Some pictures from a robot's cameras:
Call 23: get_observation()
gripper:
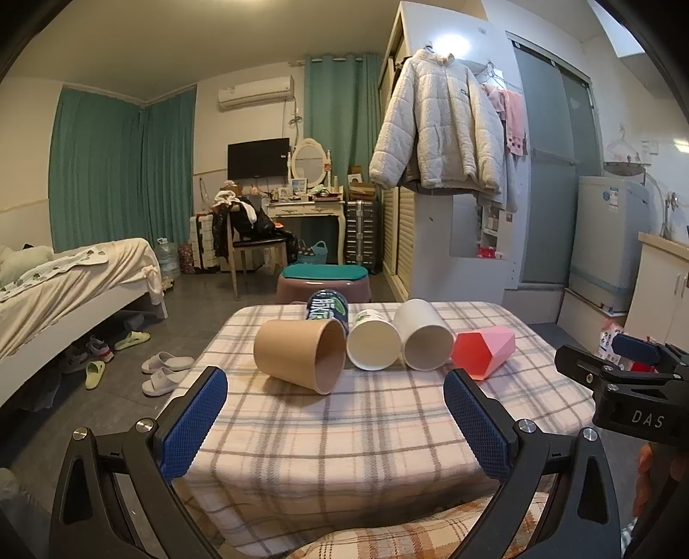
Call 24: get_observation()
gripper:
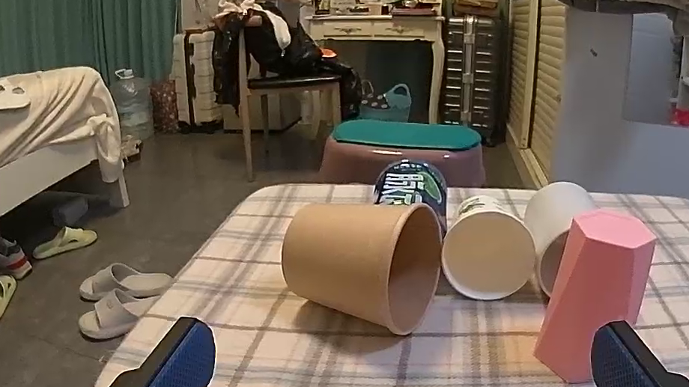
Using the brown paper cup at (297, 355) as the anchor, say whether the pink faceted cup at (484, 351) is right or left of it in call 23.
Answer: Right.
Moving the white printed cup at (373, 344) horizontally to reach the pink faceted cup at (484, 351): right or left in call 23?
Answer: Right.
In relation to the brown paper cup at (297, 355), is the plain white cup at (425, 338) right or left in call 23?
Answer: Right.
